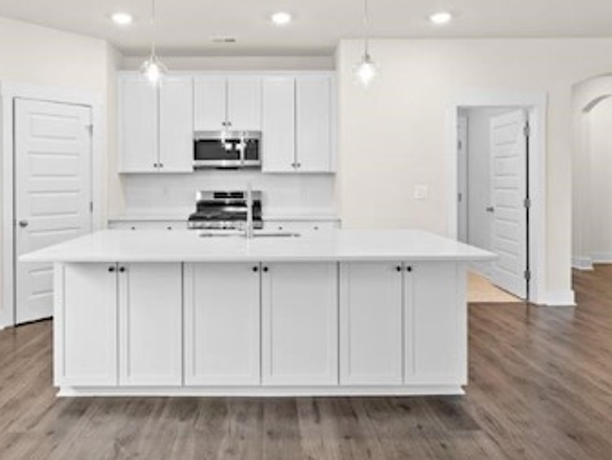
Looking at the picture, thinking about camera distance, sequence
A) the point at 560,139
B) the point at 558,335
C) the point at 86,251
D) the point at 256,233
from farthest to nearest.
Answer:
the point at 560,139, the point at 558,335, the point at 256,233, the point at 86,251

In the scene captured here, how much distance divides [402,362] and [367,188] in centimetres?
243

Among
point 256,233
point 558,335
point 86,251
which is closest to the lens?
point 86,251

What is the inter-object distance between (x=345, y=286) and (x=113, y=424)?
147 cm

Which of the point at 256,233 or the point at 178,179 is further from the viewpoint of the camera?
the point at 178,179

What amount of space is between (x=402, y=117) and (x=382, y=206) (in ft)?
3.02

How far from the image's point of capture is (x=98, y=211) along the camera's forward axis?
5.09 m

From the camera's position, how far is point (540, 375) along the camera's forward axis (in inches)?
145

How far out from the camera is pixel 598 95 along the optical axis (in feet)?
22.7

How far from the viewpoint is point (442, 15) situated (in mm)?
4469

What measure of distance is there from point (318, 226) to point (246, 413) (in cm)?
275

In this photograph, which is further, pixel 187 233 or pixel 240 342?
pixel 187 233

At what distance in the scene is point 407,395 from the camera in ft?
10.8

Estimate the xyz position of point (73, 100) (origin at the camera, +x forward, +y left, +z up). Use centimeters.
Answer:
(477, 224, 124)

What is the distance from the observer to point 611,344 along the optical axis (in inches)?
172

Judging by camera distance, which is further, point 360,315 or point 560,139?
point 560,139

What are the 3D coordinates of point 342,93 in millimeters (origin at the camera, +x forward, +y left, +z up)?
(5224, -351, 1384)

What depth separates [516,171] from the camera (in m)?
5.74

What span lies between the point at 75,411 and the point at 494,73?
4.75m

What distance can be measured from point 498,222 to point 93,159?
4550 millimetres

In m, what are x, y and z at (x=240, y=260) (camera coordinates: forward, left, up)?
(2.85, 0.36, -0.16)

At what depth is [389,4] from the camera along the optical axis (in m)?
4.17

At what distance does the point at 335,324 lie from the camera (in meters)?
3.13
